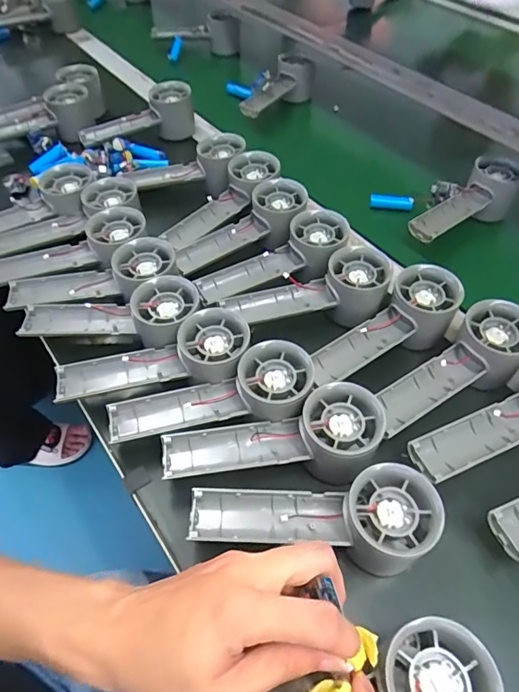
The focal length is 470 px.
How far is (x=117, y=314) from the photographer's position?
0.42 meters

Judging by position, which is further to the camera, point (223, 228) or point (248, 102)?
point (248, 102)

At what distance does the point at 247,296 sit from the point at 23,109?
0.44 meters

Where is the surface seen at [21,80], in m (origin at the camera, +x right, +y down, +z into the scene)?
(-0.401, -0.447, 0.789)

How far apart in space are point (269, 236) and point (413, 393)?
8.43 inches

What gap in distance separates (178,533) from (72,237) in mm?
306

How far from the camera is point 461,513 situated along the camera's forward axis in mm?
341

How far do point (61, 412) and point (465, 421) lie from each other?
1032 mm

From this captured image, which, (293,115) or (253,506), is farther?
(293,115)

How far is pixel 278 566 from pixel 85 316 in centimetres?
28.0

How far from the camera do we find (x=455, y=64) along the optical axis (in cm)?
101.5

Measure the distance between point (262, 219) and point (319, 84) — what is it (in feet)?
1.39

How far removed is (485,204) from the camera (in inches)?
20.44

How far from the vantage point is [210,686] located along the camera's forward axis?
217mm

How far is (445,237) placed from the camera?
1.823 ft

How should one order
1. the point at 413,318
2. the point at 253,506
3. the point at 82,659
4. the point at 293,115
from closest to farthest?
the point at 82,659, the point at 253,506, the point at 413,318, the point at 293,115

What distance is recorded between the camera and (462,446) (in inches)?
13.80

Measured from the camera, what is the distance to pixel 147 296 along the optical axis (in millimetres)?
405

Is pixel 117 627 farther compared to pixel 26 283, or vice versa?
pixel 26 283

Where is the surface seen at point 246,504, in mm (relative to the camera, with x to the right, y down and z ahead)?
(-9, 109, 320)

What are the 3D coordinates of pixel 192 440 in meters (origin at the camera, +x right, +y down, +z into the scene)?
(-0.050, 0.070, 0.348)

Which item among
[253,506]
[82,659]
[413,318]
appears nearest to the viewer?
[82,659]

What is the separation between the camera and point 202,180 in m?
0.54
